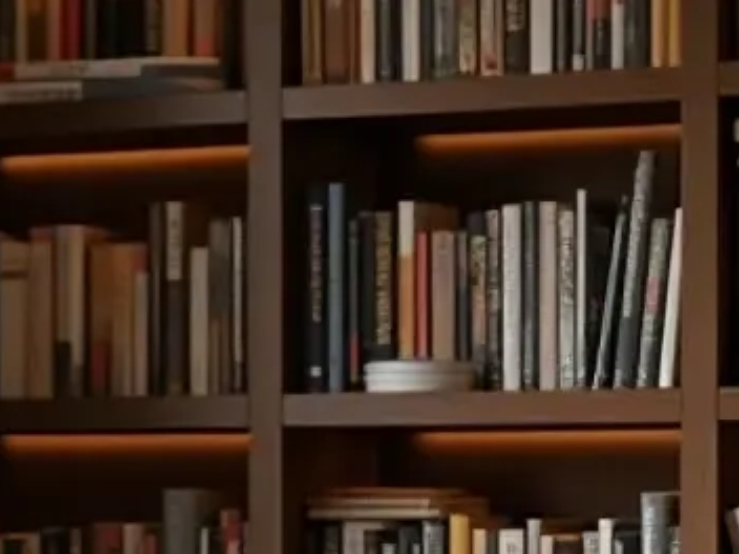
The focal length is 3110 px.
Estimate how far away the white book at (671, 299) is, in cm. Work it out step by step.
Opposite edges: (681, 211), (665, 388)
Actual size ≈ 23.2 cm
Apparent size = √((681 − 665)² + (388 − 211)²) = 178 px
Distance = focal length × actual size / apparent size = 3110 × 23.2 / 178 = 405.3 cm
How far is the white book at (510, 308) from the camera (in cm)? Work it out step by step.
Opposite edges: (511, 204), (510, 390)
Actual size ≈ 25.0 cm
Apparent size = √((511 − 510)² + (390 − 204)²) = 186 px
Distance = focal length × actual size / apparent size = 3110 × 25.0 / 186 = 418.0 cm
